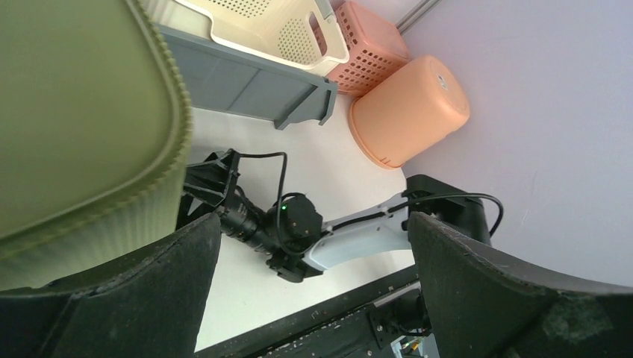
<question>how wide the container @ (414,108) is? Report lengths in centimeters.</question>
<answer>20.7cm</answer>
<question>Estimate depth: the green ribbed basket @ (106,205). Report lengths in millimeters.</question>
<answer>158mm</answer>
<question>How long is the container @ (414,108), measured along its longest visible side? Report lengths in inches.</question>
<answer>11.9in</answer>
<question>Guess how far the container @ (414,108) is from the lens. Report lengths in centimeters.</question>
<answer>76.8cm</answer>
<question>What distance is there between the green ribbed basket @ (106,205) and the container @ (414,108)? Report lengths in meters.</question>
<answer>0.721m</answer>
